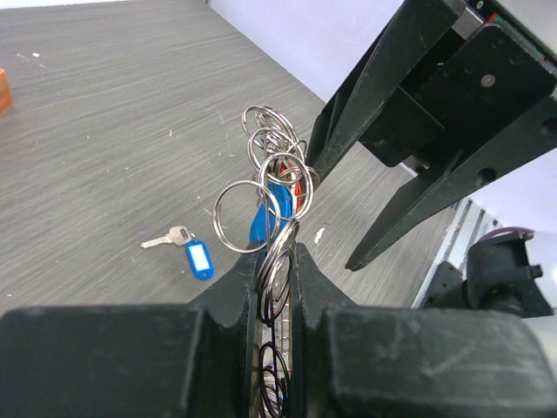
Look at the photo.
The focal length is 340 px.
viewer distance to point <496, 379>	3.0 centimeters
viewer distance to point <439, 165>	18.5 centimeters
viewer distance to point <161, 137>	46.2 centimeters
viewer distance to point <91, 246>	34.0 centimeters
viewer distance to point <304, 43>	70.6 centimeters
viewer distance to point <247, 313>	8.1 centimeters
